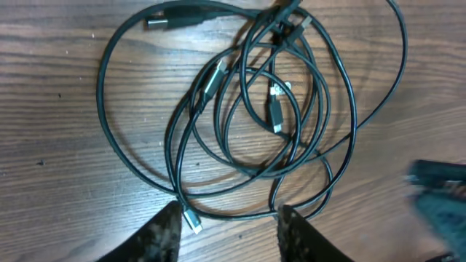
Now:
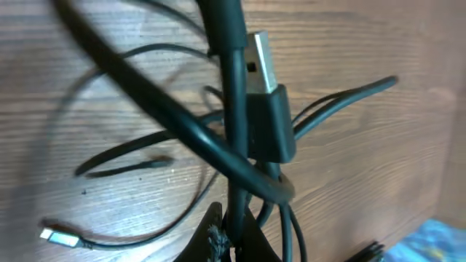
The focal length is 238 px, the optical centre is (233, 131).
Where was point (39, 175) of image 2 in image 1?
out of view
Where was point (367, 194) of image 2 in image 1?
hidden
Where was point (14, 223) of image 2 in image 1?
out of view
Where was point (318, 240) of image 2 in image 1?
[366, 243]
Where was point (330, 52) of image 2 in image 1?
out of view
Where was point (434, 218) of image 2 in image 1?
out of view
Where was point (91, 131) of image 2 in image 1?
[43, 85]
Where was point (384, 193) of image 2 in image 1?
out of view
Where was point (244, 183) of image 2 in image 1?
on the gripper
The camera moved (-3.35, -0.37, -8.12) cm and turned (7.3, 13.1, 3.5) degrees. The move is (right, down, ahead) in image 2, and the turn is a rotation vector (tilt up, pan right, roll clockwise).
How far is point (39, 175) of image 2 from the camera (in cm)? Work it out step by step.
Match in image 1: out of view, so can't triangulate
Depth by eye: about 18.9 cm
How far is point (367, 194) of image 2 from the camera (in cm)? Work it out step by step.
Match in image 1: hidden, so can't triangulate
Depth by eye: about 50.6 cm
